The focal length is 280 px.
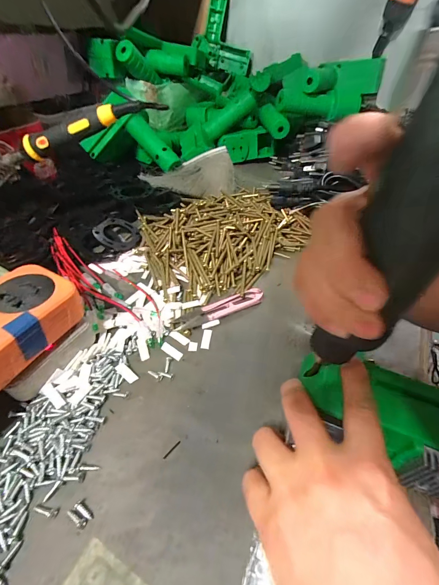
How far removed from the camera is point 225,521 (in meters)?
0.176

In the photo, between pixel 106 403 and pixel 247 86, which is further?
pixel 247 86

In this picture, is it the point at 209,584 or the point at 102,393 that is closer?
the point at 209,584

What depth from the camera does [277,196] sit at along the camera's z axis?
430mm

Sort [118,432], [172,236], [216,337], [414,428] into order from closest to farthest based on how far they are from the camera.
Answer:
[414,428], [118,432], [216,337], [172,236]

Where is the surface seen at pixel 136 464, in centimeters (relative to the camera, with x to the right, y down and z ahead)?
(-5.8, 11.9, 19.6)

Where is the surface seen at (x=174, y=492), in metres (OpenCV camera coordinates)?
(-0.030, 0.132, 0.186)

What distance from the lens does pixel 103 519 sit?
0.572 feet

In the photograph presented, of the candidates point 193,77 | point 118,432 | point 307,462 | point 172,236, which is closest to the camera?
point 307,462

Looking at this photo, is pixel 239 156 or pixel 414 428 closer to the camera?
pixel 414 428

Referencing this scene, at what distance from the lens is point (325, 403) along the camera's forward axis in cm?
18.6

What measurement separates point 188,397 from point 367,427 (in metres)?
0.130

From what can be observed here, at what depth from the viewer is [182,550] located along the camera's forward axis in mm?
167

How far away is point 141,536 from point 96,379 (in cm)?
11.1

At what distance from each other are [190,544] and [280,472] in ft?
0.250

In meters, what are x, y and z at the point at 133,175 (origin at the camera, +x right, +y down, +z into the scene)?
(-0.143, -0.195, 0.468)

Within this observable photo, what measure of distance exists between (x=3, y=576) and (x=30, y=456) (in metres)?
0.059

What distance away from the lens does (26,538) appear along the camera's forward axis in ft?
0.548

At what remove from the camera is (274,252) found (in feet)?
1.204

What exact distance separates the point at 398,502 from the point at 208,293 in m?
0.226

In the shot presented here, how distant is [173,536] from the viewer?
0.171 meters

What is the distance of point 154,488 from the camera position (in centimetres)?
18.6

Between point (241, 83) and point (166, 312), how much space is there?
1.873ft
